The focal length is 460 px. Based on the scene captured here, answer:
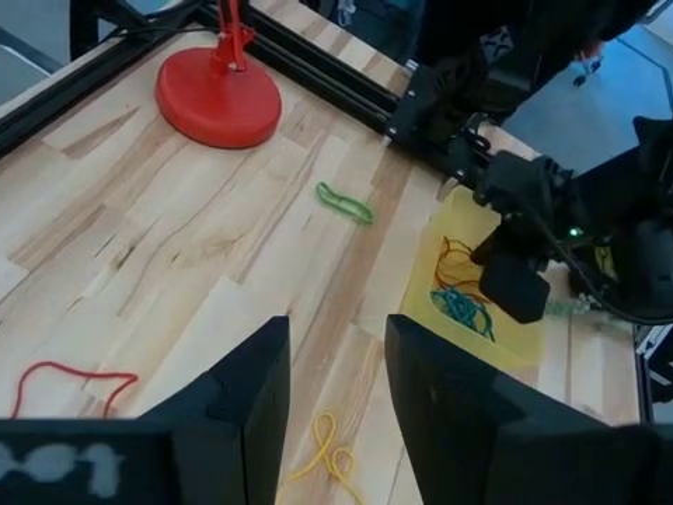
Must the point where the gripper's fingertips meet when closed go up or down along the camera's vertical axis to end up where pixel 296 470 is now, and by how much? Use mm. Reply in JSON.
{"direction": "down", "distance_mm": 155}

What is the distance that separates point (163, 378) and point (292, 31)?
527mm

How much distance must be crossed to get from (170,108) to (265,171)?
12.4 centimetres

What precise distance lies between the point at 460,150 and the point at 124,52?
453mm

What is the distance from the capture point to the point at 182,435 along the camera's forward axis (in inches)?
1.38

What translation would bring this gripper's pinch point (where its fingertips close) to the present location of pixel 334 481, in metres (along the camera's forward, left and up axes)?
(0.259, 0.004, -0.167)

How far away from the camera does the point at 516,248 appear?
0.442 metres

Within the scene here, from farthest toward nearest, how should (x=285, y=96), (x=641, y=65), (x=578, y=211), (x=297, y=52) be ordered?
(x=641, y=65)
(x=297, y=52)
(x=285, y=96)
(x=578, y=211)

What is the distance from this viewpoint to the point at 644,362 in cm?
61.4

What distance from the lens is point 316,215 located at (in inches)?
20.26

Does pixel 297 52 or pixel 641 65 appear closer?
pixel 297 52

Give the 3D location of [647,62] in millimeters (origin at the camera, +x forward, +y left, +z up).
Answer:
(4048, -2626, 1613)

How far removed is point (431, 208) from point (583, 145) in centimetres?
256.6

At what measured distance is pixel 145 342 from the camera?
0.363 meters

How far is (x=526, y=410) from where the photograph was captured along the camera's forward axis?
6.5cm

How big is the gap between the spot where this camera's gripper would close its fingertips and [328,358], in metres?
0.326

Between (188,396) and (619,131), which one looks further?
(619,131)

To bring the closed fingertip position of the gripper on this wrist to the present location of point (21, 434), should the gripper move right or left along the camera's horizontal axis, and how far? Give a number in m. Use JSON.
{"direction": "left", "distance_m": 0.026}

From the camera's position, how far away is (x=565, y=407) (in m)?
0.067

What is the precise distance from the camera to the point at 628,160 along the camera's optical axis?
0.364 meters

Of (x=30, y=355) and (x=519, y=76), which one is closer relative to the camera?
(x=30, y=355)

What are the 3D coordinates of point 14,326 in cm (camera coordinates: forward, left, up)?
(32.7, 24.7, -5.7)

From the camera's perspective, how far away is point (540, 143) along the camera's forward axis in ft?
8.293

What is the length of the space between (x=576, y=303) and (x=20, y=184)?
63.3 cm

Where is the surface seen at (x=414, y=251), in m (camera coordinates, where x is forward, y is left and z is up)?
(0.549, -0.091, 0.001)

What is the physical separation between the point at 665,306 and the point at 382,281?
0.820 ft

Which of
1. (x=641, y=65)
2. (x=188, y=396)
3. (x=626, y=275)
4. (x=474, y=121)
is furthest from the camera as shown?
(x=641, y=65)
